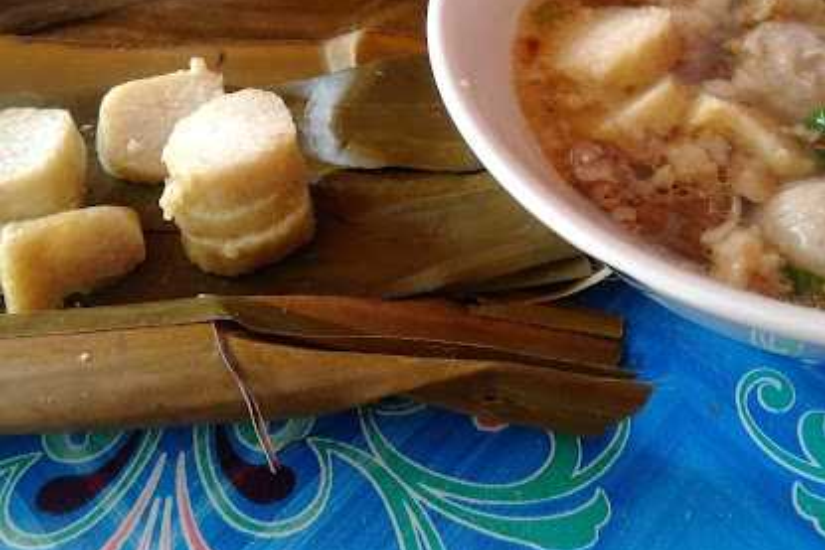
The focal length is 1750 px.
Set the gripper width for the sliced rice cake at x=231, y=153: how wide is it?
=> Roughly 3.3cm.
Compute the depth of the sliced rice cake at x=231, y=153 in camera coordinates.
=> Roughly 39.2cm.
